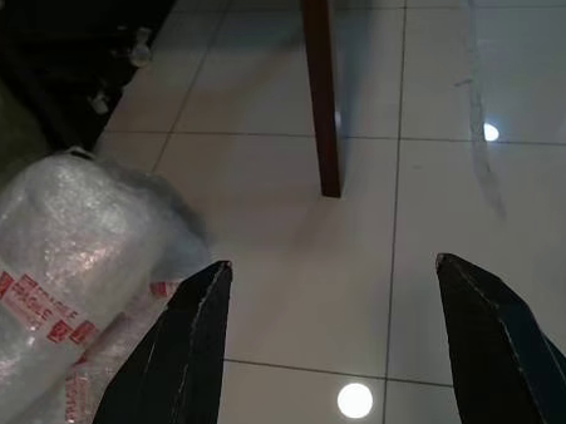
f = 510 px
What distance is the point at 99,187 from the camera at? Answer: 74.7 cm
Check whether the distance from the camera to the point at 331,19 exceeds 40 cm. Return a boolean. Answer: True
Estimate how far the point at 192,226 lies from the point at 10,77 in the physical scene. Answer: 43.0 cm
